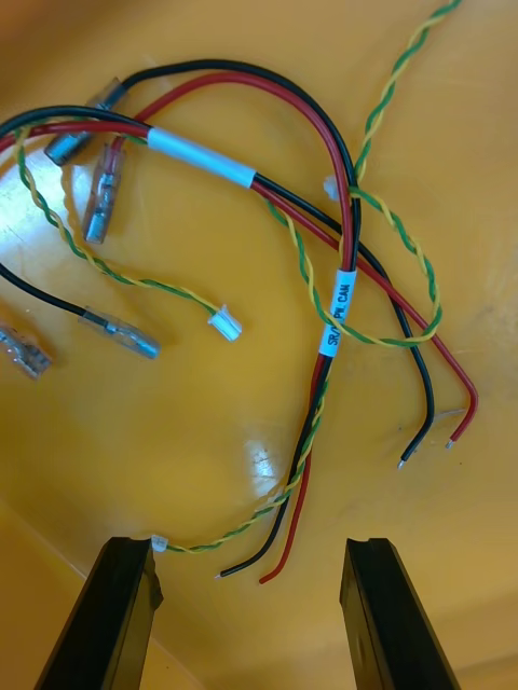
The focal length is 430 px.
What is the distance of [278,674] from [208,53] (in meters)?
0.230

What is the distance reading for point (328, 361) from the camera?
0.112 m

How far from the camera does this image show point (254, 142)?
0.096 metres

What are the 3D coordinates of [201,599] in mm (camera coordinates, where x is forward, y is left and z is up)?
(165, 19, -100)

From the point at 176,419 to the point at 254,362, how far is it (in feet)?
0.101

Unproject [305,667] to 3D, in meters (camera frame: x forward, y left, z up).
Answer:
(0.183, -0.024, -0.141)

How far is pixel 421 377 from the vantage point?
12.0 cm

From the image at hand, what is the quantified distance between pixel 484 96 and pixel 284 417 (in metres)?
0.093

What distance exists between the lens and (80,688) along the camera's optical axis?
0.067 metres

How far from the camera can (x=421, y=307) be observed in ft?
0.366

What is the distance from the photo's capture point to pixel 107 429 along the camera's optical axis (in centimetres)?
13.1

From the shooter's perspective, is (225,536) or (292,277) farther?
(225,536)

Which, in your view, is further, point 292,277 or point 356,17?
point 292,277

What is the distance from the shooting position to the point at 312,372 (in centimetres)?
12.1

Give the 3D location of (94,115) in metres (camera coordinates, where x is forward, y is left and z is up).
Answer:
(0.088, 0.032, 0.048)

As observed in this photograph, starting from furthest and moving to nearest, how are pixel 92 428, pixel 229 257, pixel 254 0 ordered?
pixel 92 428, pixel 229 257, pixel 254 0

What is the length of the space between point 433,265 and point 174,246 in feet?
0.214

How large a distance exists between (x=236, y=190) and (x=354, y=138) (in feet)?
0.094

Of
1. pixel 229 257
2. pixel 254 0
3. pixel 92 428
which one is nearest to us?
pixel 254 0

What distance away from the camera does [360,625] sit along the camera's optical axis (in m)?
0.084

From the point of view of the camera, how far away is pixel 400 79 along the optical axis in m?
0.090

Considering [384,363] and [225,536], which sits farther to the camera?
[225,536]
